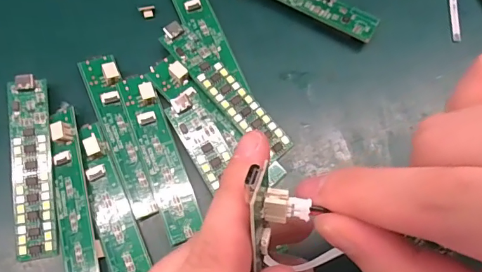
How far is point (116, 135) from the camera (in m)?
0.199
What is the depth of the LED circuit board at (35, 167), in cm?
19.7
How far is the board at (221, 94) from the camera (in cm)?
21.0
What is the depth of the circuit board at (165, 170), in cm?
20.0
